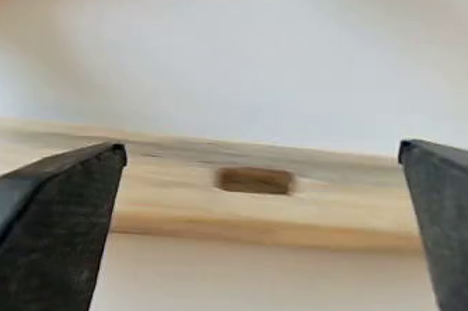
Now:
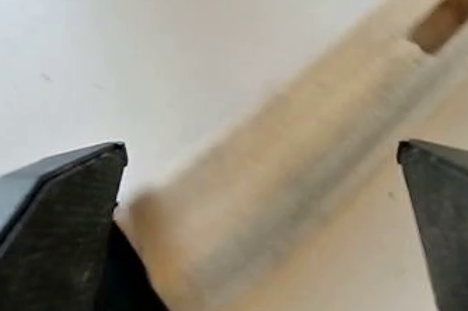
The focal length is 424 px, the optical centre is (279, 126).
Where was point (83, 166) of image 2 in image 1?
on the gripper
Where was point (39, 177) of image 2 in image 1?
on the gripper
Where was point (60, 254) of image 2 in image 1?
on the gripper
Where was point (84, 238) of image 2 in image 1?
on the gripper
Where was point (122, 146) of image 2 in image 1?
on the gripper
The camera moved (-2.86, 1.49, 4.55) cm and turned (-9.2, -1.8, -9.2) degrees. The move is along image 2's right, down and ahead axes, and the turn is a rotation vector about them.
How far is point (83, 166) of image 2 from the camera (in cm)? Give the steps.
Same point in image 1: it moves with the camera, so can't triangulate
Estimated depth ≈ 8.0 cm
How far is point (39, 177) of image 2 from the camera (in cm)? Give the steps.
Same point in image 1: it moves with the camera, so can't triangulate
Estimated depth ≈ 7.0 cm
